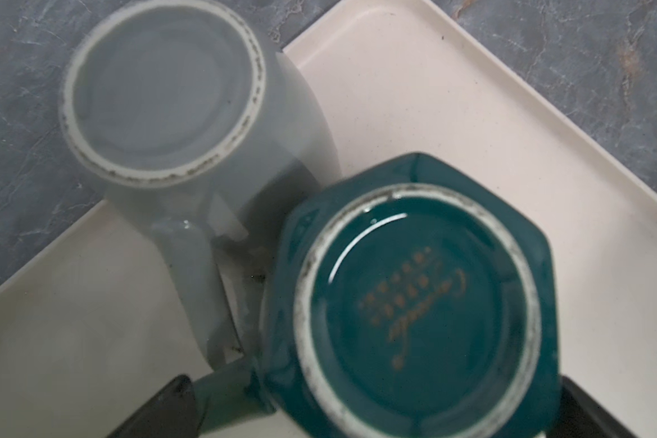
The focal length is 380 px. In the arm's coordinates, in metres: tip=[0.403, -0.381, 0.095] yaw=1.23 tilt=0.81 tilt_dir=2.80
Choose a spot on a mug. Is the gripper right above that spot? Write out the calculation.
Mug: pixel (193, 125)
Where the gripper would land: (372, 388)
Offset right in the picture ≈ -0.045 m
Offset up in the picture ≈ 0.058 m
Picture right, in the arm's axes = (cos(yaw), sin(yaw)) = (cos(1.23), sin(1.23)) = (0.334, 0.942)
Picture up, in the arm's axes = (-sin(yaw), cos(yaw)) = (-0.942, 0.334)
Move = offset right × picture right + offset up × picture up = -0.045 × (0.334, 0.942) + 0.058 × (-0.942, 0.334) = (-0.070, -0.023) m
Goal = tip + move = (0.403, -0.381) + (-0.070, -0.023) = (0.333, -0.404) m
Distance to move = √((-0.070)² + (-0.023)²) = 0.074 m
Lined up (within 0.02 m)? 0.074 ≥ 0.02, so no
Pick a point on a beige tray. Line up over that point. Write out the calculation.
Beige tray: pixel (69, 346)
Where the gripper would land: (372, 388)
Offset right in the picture ≈ -0.142 m
Offset up in the picture ≈ 0.005 m
Picture right, in the arm's axes = (cos(yaw), sin(yaw)) = (cos(1.23), sin(1.23)) = (0.334, 0.942)
Picture up, in the arm's axes = (-sin(yaw), cos(yaw)) = (-0.942, 0.334)
Move = offset right × picture right + offset up × picture up = -0.142 × (0.334, 0.942) + 0.005 × (-0.942, 0.334) = (-0.052, -0.132) m
Goal = tip + move = (0.403, -0.381) + (-0.052, -0.132) = (0.351, -0.513) m
Distance to move = √((-0.052)² + (-0.132)²) = 0.142 m
Lined up before moving (within 0.02 m)? 0.142 ≥ 0.02, so no
